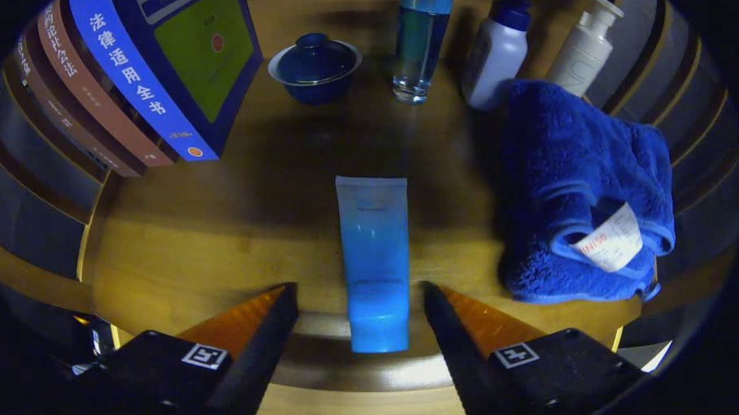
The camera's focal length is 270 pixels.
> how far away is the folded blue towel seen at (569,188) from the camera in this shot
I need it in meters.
Depth: 0.102 m.
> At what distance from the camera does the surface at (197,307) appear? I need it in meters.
The camera is 0.142 m from the surface at (197,307).
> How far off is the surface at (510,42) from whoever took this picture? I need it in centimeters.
Maybe 13.7 cm.
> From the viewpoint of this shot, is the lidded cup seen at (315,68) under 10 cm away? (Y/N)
N
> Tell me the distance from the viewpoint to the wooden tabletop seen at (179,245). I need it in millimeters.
160 mm or so.
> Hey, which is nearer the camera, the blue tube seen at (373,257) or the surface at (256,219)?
The blue tube seen at (373,257), I think.
